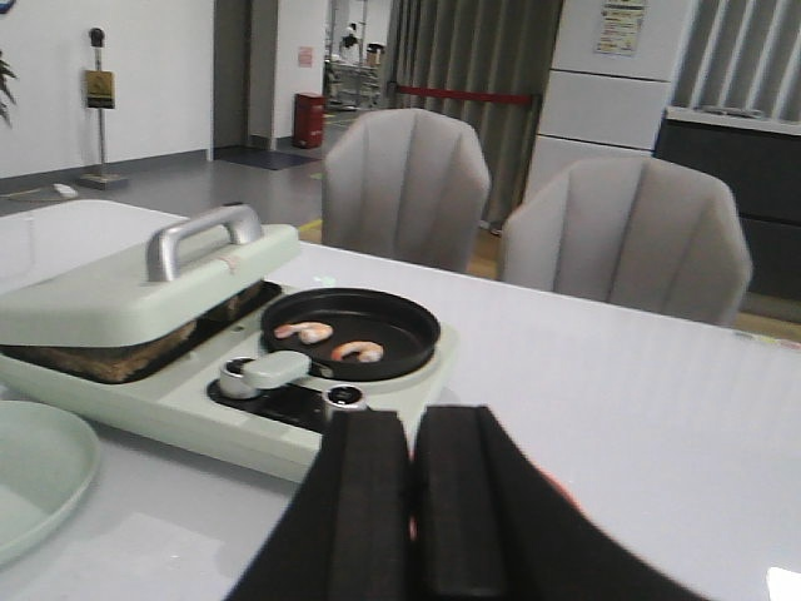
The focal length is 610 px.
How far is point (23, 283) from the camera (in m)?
0.763
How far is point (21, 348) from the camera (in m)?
0.484
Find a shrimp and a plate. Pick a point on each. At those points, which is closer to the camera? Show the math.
Shrimp: at (371, 351), depth ~ 53.5 cm
Plate: at (48, 445), depth ~ 46.6 cm
Depths: 46.6 < 53.5
Answer: plate
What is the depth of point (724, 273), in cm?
115.1
